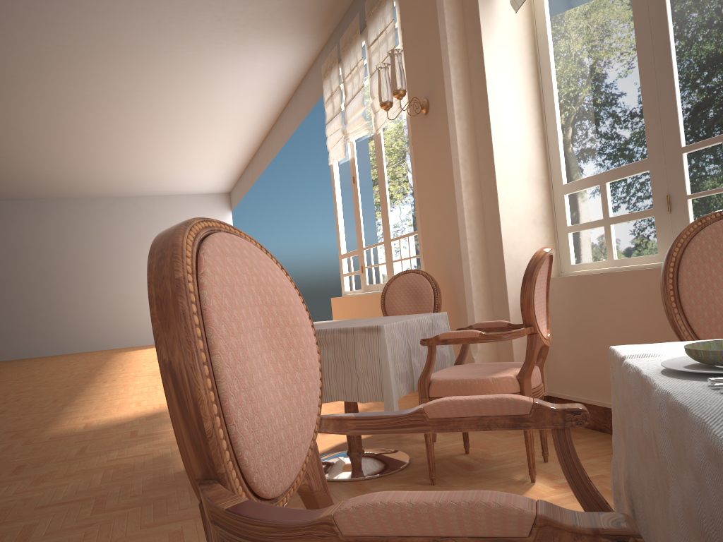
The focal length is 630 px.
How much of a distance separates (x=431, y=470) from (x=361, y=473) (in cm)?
36

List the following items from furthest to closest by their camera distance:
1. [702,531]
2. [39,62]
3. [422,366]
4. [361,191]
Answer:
[39,62]
[361,191]
[422,366]
[702,531]

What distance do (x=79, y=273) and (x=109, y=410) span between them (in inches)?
469

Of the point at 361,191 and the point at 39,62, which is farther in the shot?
the point at 39,62

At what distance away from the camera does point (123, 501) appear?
275 centimetres

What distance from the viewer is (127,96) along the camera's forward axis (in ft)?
29.9

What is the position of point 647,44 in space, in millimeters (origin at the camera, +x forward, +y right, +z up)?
(2866, 1310, 1071)

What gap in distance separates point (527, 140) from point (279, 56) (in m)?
5.42

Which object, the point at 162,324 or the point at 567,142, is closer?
the point at 162,324

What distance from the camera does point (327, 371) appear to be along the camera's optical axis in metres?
2.58

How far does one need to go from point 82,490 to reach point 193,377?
2.74m

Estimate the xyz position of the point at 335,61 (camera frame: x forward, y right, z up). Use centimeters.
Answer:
(713, -30, 248)

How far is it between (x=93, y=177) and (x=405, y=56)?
38.6 feet

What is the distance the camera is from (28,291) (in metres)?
15.8

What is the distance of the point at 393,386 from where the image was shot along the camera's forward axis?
2.46 metres

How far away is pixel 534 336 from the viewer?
2.47m

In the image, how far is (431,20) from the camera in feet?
12.4

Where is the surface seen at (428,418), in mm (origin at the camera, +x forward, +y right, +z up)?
(1010, 109, -225)

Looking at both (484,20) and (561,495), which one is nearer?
(561,495)

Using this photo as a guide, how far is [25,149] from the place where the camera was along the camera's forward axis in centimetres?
1138

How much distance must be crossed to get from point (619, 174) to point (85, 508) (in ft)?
9.57

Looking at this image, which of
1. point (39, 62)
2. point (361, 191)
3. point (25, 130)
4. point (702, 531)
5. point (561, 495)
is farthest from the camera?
point (25, 130)

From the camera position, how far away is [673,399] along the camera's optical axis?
60cm
